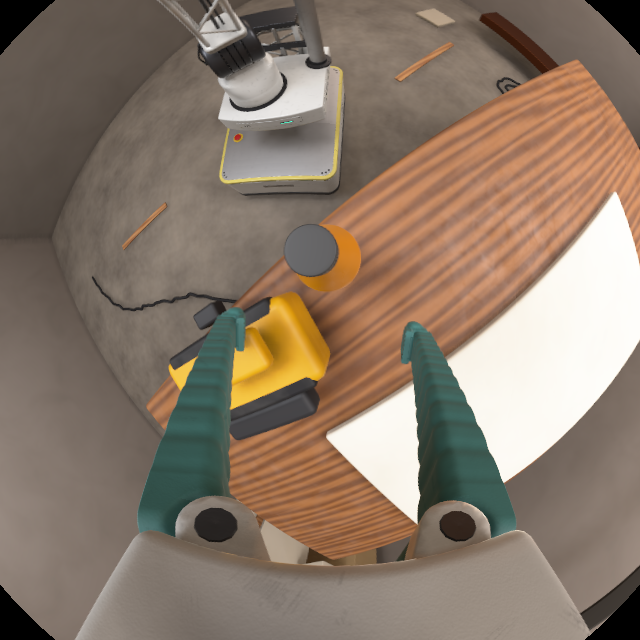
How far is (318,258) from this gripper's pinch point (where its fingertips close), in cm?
16.1

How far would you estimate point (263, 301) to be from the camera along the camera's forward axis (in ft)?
1.114

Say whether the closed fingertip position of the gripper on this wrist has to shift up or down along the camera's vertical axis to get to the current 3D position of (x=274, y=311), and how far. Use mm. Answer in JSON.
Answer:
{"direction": "up", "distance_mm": 28}

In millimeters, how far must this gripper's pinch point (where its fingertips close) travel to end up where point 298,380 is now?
96

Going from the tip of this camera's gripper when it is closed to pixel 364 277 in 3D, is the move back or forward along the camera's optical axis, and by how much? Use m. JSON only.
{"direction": "forward", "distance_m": 0.119}

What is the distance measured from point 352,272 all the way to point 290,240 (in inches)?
3.78

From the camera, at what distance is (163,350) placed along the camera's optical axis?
1.449m

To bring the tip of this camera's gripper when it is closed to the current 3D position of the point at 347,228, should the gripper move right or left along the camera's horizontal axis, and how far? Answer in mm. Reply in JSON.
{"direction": "right", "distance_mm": 42}

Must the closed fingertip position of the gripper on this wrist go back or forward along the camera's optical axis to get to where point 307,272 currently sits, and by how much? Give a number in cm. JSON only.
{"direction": "back", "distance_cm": 14.9}

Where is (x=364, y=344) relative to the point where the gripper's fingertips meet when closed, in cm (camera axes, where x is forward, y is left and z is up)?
(14.2, -7.5, -2.8)

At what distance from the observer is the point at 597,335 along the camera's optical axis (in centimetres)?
33.8

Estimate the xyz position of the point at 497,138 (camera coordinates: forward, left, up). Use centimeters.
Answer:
(32.4, -36.4, 37.2)

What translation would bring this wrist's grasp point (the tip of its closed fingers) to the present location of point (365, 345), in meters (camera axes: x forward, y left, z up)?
(0.142, -0.077, -0.030)

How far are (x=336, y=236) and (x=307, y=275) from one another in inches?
2.88

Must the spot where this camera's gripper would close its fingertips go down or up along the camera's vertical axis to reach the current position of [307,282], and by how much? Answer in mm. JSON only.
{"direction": "up", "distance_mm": 52}

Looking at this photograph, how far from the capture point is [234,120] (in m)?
0.604

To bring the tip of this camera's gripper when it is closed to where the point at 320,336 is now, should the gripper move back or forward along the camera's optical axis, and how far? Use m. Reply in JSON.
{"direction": "forward", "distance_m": 0.120}

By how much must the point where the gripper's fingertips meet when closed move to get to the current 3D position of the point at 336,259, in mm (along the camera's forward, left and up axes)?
(-145, -5, 55)

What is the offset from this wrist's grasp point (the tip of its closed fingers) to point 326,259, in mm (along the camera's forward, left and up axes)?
(-152, 1, 53)
